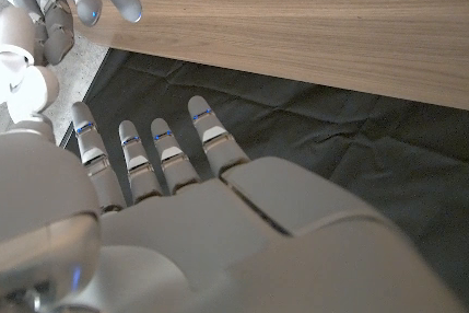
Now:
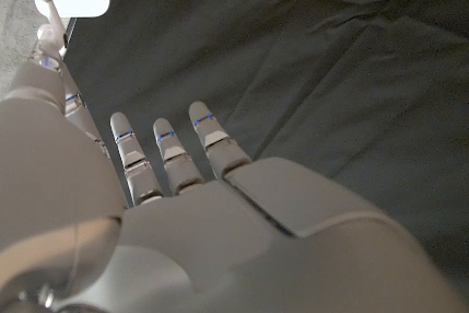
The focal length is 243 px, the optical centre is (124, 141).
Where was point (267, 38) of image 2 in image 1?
[254, 150]
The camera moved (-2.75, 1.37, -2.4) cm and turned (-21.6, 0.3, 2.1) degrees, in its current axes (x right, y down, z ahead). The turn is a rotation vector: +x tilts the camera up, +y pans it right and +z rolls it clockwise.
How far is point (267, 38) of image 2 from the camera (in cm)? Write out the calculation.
Same point in image 1: (254, 150)
Lens distortion: small, but non-square pixels can throw off triangulation
Estimated depth ≈ 45.5 cm
